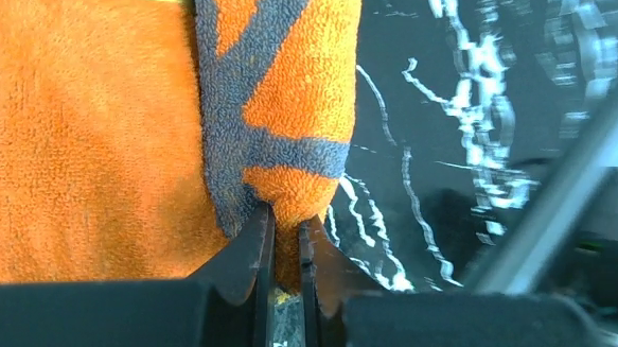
Laterally, the cloth at (109, 162) lies away from the gripper tips by 2.2 in to the left.
Measured from the camera, the cloth at (109, 162) is 5.1 in away.
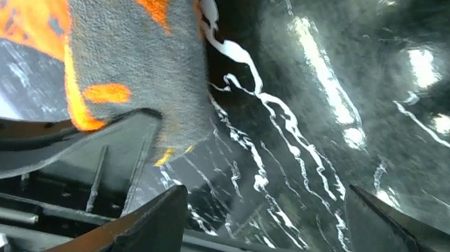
Laterally, the cloth at (114, 14) lies away from the gripper tips by 2.6 in to the left.
Measured from the camera, the cloth at (114, 14) is 6.0 in away.
